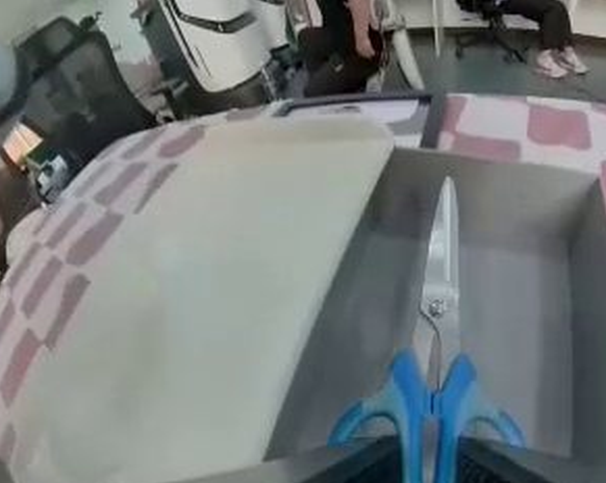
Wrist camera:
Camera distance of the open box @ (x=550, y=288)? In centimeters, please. Depth: 14.2 cm.
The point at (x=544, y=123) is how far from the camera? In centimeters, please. Looks like 24.4 cm.
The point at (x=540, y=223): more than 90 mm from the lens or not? yes
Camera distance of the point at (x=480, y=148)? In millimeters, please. Estimated at 249 mm.
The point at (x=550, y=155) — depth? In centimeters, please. The depth is 21.4 cm.
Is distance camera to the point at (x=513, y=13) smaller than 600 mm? no
